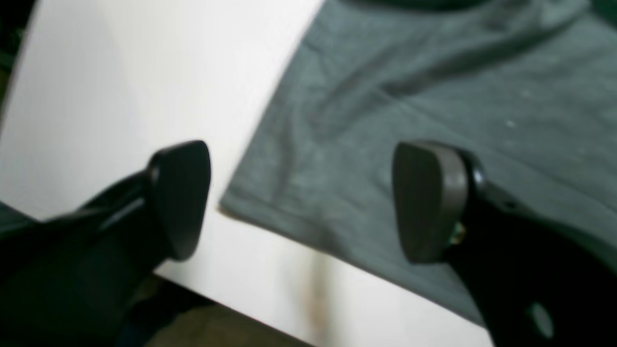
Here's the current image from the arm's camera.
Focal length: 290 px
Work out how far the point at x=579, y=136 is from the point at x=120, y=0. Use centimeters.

30.7 centimetres.

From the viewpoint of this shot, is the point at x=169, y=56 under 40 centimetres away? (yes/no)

Yes.

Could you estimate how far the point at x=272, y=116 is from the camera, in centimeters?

18.9 centimetres.

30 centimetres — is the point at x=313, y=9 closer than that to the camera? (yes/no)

Yes.

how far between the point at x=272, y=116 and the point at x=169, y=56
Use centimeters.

8.2 centimetres.

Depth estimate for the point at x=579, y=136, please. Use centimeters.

17.2 centimetres.

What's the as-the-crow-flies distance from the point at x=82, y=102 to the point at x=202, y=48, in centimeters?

9.6 centimetres.

